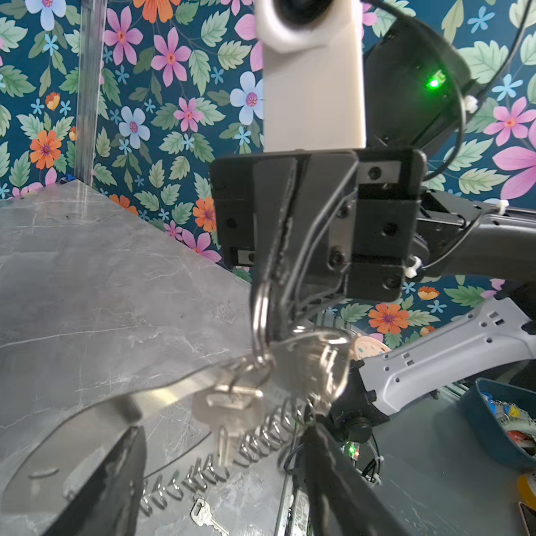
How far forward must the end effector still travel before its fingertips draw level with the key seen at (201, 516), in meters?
About 0.146 m.
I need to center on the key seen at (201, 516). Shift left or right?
Left.
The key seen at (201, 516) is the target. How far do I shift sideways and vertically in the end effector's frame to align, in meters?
Left 0.029 m / down 0.339 m.
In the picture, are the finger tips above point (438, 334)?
No.
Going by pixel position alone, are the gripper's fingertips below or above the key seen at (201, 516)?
Above.
